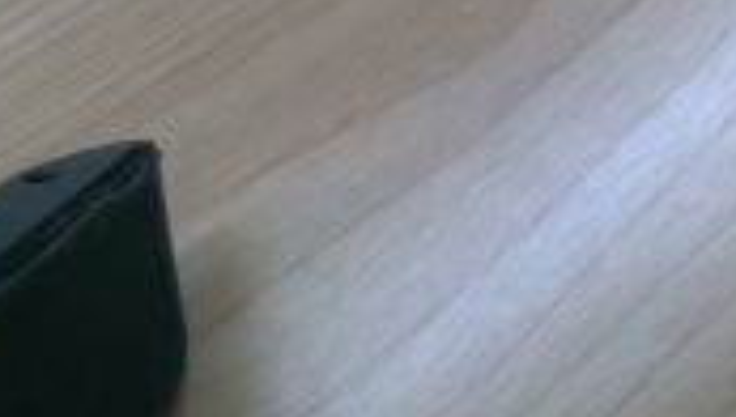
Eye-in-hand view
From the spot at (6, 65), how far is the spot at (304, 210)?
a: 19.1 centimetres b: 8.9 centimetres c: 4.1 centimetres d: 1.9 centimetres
c
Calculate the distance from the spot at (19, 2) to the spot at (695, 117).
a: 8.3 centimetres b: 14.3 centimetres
a
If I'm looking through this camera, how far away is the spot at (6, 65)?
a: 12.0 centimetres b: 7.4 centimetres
a
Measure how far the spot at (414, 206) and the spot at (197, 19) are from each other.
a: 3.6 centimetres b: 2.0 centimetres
a
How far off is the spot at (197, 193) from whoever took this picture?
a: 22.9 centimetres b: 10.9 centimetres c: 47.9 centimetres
b
